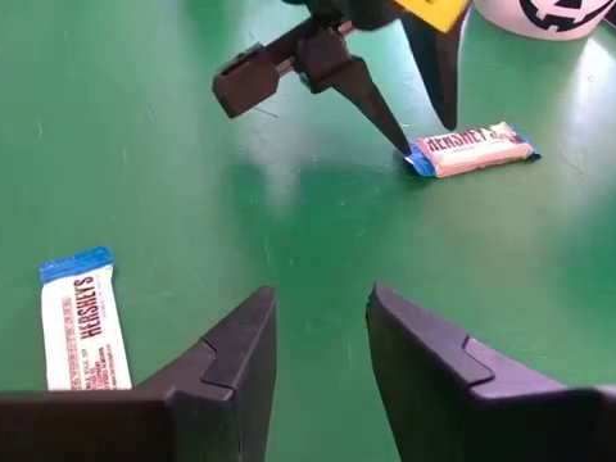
### How much should the claw move across and up or down to aim at the white bucket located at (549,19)?
(A) left 210 mm, up 101 mm
(B) left 210 mm, down 101 mm
(C) right 210 mm, up 101 mm
(D) right 210 mm, down 101 mm
C

### How far does the arm still need to advance before the fingertips are even with the white bucket?
(A) 180 mm
(B) 294 mm
(C) 110 mm
(D) 482 mm
B

